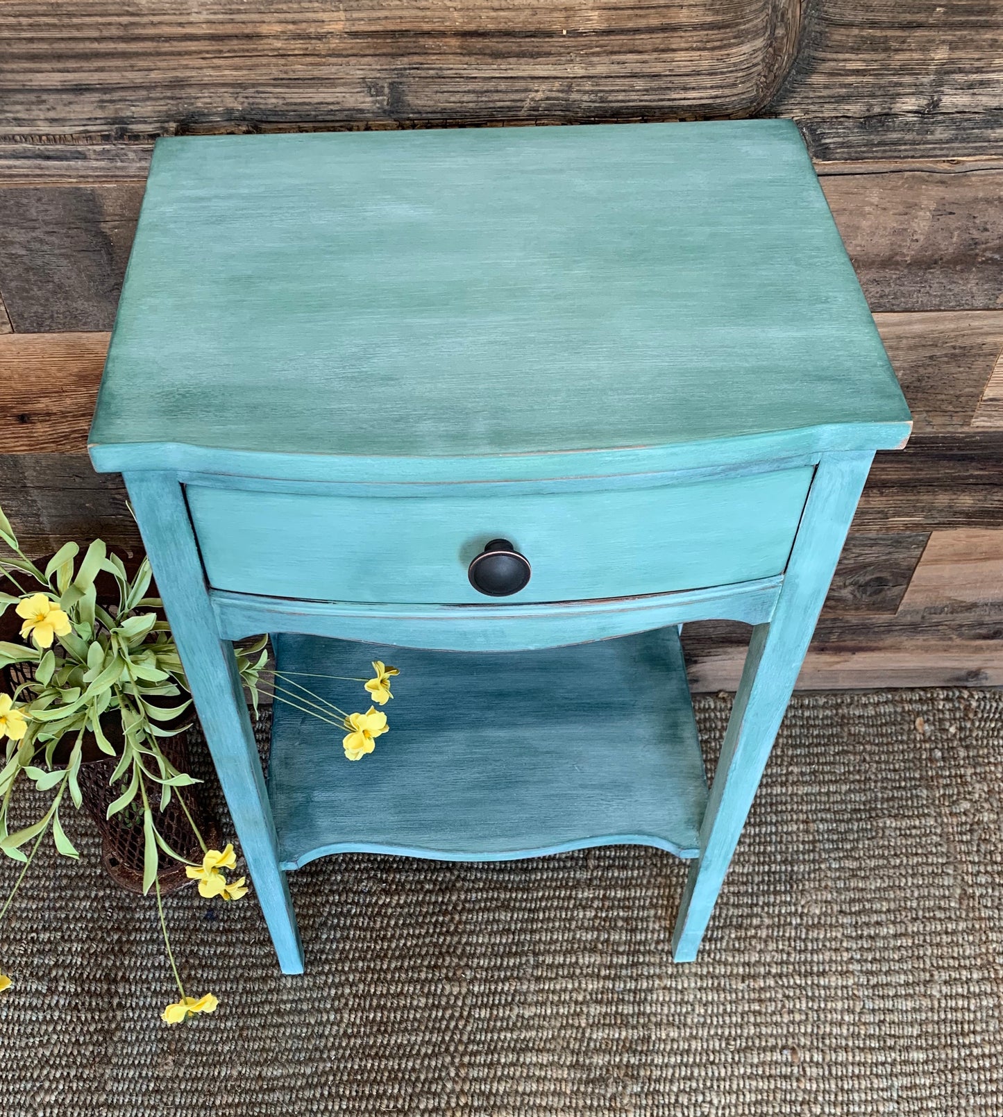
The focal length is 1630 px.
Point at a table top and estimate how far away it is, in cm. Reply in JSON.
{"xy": [487, 305], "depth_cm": 104.3}
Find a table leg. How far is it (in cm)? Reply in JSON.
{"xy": [771, 685], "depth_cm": 116.1}
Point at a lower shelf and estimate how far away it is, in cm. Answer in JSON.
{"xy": [493, 752], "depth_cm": 140.1}
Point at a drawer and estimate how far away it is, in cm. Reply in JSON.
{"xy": [526, 519], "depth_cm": 100.6}
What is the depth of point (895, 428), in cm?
97.9
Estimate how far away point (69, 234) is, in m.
1.277
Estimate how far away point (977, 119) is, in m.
1.241
